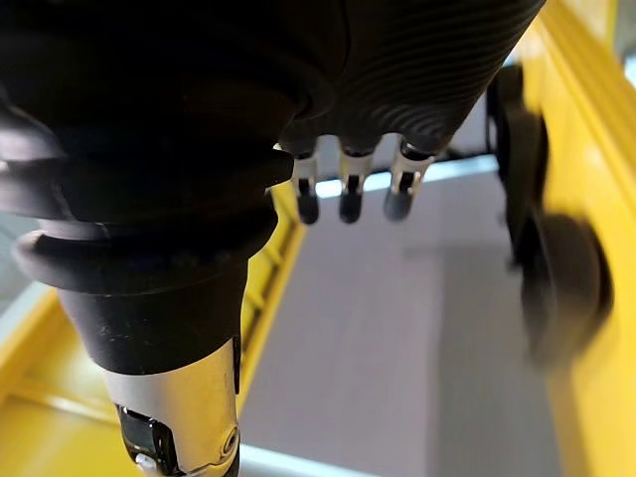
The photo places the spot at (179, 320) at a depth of 6.4 cm.
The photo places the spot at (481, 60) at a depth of 6.9 cm.
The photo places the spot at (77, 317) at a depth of 6.2 cm.
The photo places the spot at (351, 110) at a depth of 8.5 cm.
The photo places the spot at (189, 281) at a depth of 5.7 cm.
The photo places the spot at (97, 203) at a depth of 4.8 cm.
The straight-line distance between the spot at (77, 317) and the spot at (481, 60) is 10.6 cm.
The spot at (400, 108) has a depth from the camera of 8.5 cm.
